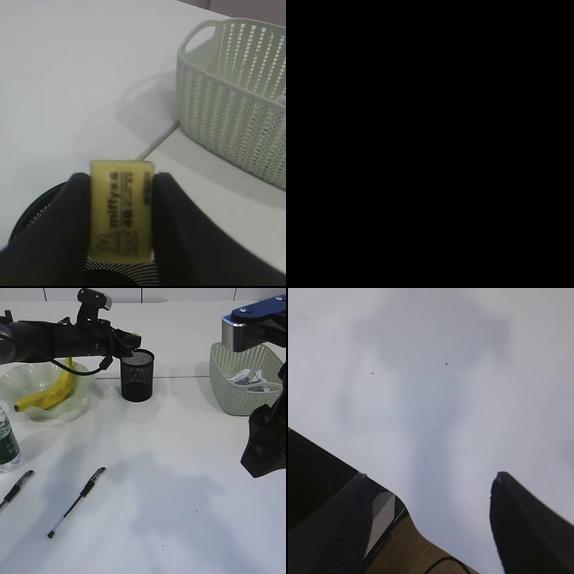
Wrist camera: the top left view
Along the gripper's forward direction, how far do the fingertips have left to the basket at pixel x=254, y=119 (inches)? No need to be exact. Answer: Looks like 7 inches.
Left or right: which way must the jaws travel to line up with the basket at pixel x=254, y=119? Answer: I'm going with right.
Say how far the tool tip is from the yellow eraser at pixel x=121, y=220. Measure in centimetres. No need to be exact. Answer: Estimated at 1 centimetre.
